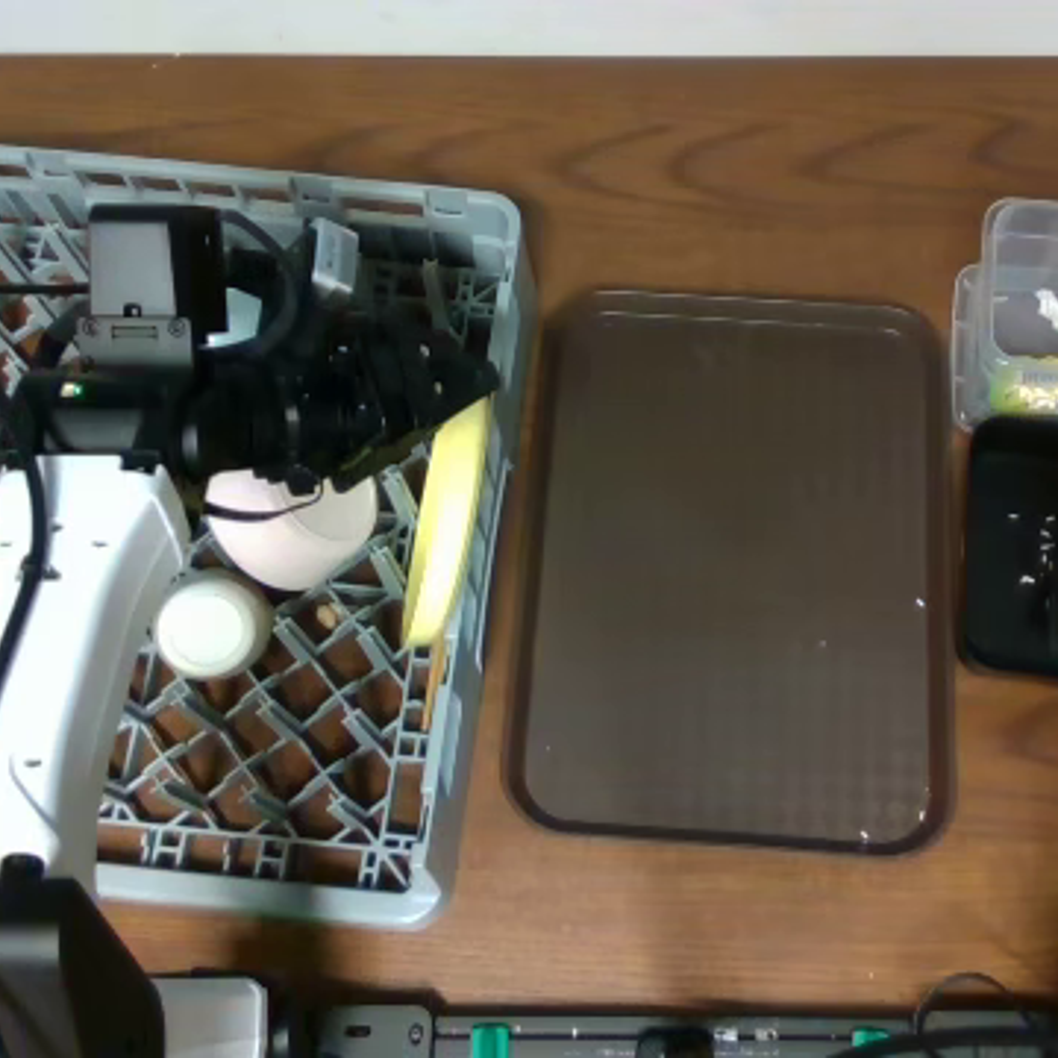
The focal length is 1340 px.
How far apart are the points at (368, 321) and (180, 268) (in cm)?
10.0
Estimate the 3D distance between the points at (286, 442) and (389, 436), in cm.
5.3
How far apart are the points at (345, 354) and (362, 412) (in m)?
0.032
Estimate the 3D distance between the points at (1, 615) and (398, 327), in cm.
26.6
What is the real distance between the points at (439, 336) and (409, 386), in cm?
4.7
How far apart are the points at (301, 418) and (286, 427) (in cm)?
0.9
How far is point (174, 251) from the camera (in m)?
0.599
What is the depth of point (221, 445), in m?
0.597
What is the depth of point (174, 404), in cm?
55.0
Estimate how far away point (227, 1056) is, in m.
0.649
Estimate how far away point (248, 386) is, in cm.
64.6
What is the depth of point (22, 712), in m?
0.456
